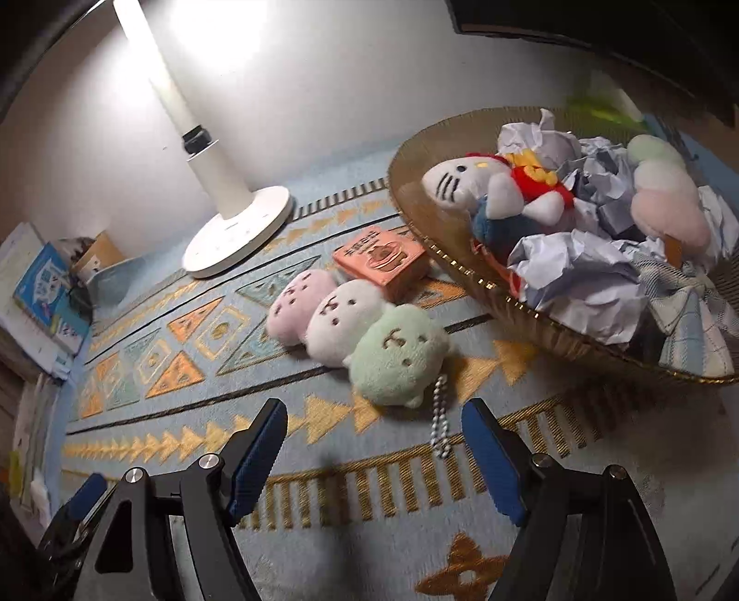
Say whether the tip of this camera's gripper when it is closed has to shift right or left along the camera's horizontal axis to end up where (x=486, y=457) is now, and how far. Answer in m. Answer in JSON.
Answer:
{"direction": "right", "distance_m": 0.038}

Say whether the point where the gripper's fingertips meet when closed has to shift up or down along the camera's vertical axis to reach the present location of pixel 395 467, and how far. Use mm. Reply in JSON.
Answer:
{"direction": "down", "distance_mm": 27}

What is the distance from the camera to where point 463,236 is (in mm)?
166

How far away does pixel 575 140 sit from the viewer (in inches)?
5.31

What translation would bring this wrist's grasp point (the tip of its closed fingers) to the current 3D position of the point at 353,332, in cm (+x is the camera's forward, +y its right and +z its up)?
(0.8, -1.0, 3.5)

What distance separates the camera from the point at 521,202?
10.0 cm

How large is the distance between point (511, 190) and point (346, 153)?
311mm

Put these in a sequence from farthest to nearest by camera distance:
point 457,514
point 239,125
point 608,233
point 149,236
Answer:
point 149,236
point 239,125
point 608,233
point 457,514

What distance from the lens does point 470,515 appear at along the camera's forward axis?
0.317ft

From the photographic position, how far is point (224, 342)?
0.657 ft

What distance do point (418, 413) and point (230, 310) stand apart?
177 millimetres

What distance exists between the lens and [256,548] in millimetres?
106

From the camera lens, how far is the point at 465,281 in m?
0.09

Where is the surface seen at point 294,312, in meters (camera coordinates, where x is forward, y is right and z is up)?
(0.156, -0.044, 0.009)

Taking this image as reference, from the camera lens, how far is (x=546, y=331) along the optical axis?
0.226 ft

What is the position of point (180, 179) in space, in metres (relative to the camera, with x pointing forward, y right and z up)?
(0.305, -0.282, 0.218)

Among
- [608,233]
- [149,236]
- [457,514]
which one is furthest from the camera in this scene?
[149,236]

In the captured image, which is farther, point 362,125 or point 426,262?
point 362,125

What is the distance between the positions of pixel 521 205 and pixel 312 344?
0.399 feet

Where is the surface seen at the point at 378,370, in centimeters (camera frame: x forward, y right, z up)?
(12.1, 0.2, -1.8)

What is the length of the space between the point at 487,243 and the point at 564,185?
0.06 meters

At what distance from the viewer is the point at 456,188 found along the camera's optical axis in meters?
0.13

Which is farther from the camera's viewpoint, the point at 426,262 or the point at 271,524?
the point at 426,262

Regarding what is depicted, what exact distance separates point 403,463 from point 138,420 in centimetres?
23.3

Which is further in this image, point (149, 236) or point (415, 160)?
point (149, 236)

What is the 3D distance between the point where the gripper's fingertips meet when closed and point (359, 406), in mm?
15

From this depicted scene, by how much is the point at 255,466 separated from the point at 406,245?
0.486 ft
